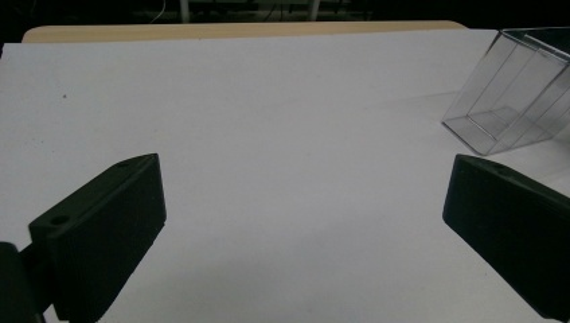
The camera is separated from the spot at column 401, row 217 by 0.226 metres.
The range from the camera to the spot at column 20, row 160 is 0.212 metres.
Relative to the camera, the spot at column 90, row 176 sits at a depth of 0.211 metres.
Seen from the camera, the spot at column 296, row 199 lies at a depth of 0.223 metres.
